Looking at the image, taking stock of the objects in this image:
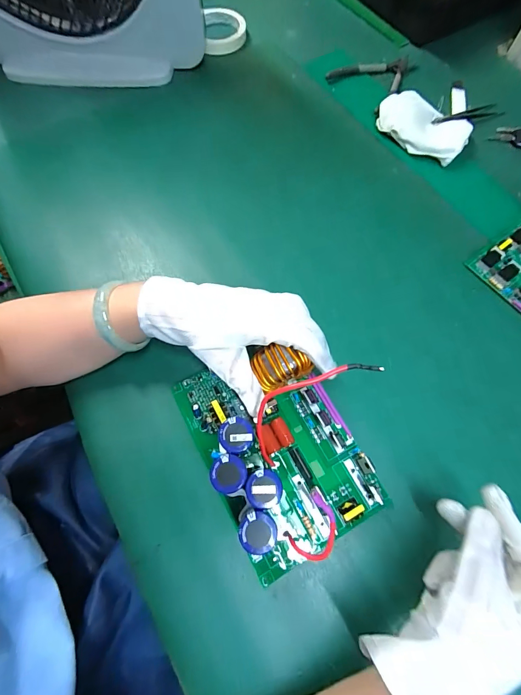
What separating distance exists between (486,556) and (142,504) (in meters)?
0.282

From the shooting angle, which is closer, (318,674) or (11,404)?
(318,674)

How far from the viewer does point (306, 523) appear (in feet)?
0.984

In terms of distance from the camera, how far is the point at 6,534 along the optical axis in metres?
0.276

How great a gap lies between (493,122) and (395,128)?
0.547 ft

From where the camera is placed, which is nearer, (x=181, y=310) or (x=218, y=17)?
(x=181, y=310)

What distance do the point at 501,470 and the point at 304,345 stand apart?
0.235 m

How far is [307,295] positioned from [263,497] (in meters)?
0.228

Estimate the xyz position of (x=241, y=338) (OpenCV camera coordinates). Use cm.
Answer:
(-1.6, -0.7, 28.7)

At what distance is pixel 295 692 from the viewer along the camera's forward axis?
0.834ft

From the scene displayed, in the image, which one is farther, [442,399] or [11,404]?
[11,404]

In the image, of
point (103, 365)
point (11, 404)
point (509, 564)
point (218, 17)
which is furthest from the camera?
point (11, 404)

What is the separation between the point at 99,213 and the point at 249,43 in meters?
0.387

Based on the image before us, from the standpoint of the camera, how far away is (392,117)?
1.536 ft

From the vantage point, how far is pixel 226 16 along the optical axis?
0.553 m

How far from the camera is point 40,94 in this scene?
0.507 metres

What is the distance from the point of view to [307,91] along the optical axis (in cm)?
52.0

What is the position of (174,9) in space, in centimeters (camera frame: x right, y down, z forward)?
(-12.0, -47.2, 46.7)

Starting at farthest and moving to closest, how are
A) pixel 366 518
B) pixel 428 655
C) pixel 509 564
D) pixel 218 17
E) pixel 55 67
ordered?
pixel 218 17
pixel 55 67
pixel 366 518
pixel 509 564
pixel 428 655

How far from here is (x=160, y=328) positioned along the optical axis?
295 mm

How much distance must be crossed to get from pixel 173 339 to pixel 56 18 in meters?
0.546

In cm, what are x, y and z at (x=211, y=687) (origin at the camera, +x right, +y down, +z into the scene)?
(-3.9, 26.8, 26.3)

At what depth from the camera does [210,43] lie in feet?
1.738
